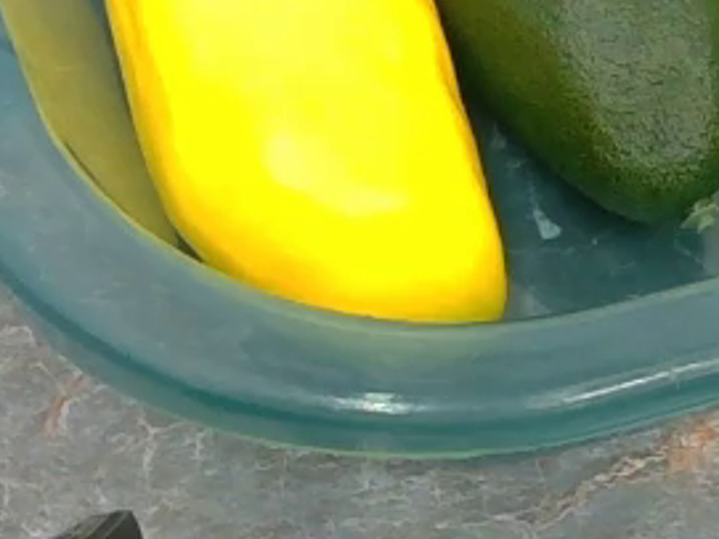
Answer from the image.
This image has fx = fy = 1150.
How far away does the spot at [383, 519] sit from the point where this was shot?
0.210 m
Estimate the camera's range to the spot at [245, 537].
0.210 m
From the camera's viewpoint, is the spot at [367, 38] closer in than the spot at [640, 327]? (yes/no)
No
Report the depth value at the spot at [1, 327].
0.238 m
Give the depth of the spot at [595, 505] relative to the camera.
0.207 m
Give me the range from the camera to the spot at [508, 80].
0.218 m
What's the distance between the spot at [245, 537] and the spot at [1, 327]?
0.068 m
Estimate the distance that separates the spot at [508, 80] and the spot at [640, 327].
0.097 m
